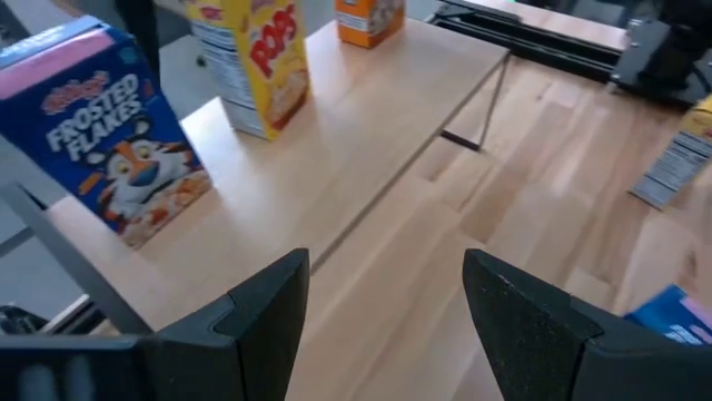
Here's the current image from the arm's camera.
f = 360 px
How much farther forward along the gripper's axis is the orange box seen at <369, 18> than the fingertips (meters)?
~0.299 m
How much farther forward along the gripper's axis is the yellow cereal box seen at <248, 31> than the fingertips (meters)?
~0.164 m
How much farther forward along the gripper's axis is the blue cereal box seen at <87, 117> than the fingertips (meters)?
~0.090 m
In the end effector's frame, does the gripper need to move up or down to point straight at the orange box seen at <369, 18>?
Up
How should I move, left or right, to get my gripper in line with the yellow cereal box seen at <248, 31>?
Left
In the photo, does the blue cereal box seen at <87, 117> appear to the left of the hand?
Yes
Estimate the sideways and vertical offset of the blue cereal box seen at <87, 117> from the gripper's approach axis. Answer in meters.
Left 0.150 m, up 0.034 m
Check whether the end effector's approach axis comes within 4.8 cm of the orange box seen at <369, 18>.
No
